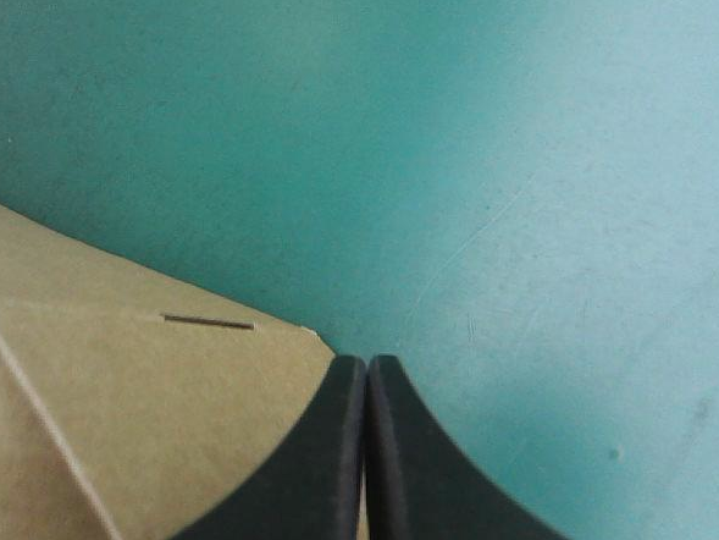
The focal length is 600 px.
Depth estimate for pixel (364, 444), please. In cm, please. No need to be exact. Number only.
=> 10
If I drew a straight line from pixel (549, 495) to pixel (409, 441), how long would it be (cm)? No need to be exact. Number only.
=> 19
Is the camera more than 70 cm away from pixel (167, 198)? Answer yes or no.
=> No.
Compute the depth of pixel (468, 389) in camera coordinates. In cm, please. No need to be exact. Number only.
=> 27
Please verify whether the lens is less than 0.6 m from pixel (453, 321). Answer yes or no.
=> Yes.
